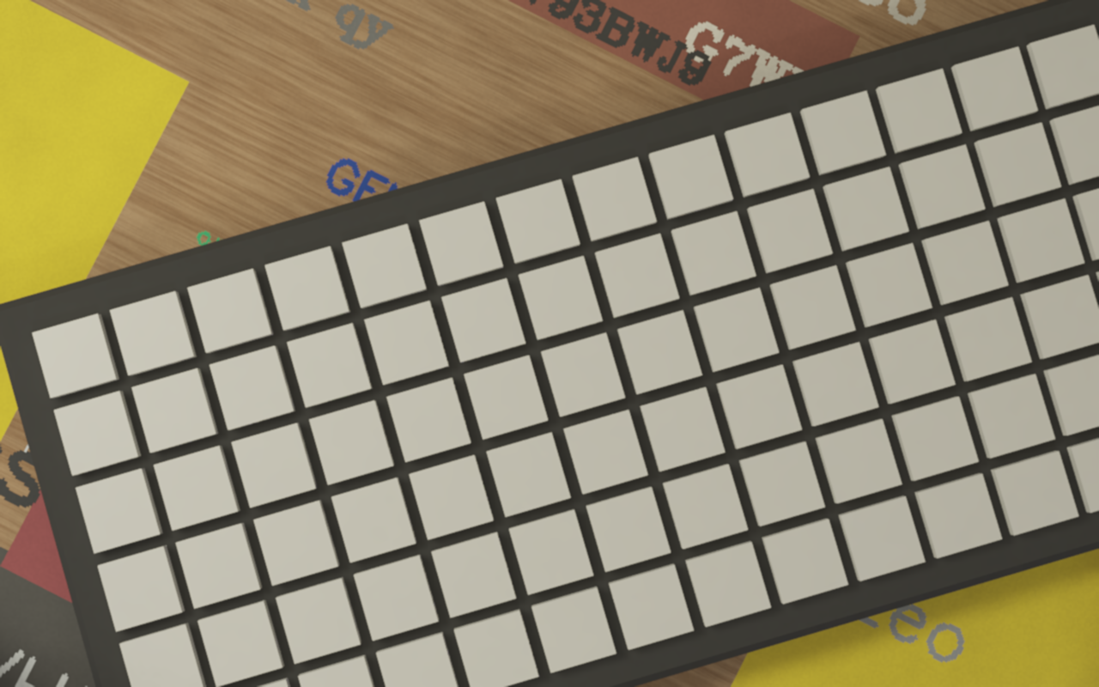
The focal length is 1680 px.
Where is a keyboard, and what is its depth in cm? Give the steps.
Pixel: (599, 389)
Edges: (540, 147), (691, 669)
Span in pixels = sqrt((691 - 540)^2 + (669 - 147)^2) = 543 px
Physical span: about 12.9 cm
Distance from the camera = focal length * physical span / span in pixels = 1680 * 12.9 / 543 = 39.9 cm
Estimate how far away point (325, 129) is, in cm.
41.6
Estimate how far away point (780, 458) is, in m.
0.396
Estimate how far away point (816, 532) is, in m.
0.396
